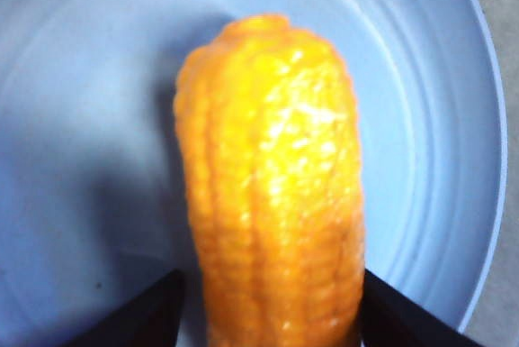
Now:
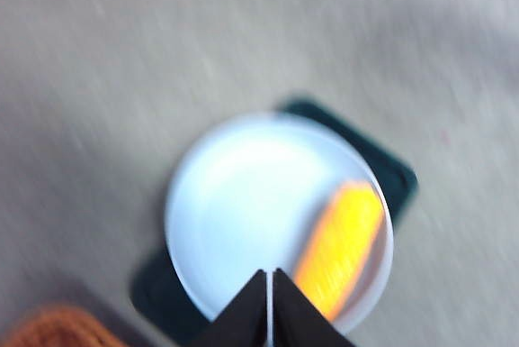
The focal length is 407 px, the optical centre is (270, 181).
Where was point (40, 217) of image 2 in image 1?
out of view
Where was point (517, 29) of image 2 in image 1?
out of view
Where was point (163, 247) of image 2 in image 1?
out of view
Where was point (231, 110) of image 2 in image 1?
out of view
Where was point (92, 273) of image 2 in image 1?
out of view
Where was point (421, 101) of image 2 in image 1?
out of view
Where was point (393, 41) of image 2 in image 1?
out of view
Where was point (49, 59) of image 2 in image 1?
out of view
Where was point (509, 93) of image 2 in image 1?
out of view
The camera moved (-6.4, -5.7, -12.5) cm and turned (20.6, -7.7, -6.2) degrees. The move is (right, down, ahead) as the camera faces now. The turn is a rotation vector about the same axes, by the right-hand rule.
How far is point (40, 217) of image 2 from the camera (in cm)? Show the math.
Match in image 1: out of view, so can't triangulate
Estimated depth ~ 37.6 cm
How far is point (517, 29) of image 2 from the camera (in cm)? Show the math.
Match in image 1: out of view, so can't triangulate
Estimated depth ~ 52.2 cm
